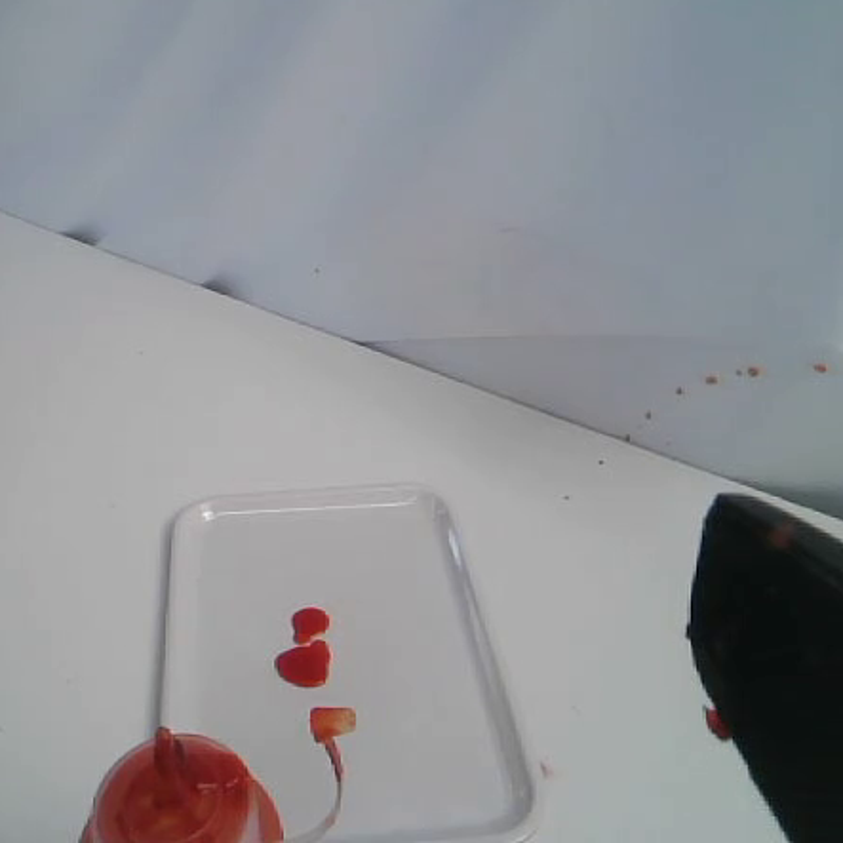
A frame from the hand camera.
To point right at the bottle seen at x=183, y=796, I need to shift 3 cm to the left and 16 cm down.
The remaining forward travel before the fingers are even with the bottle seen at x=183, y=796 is 13 cm.
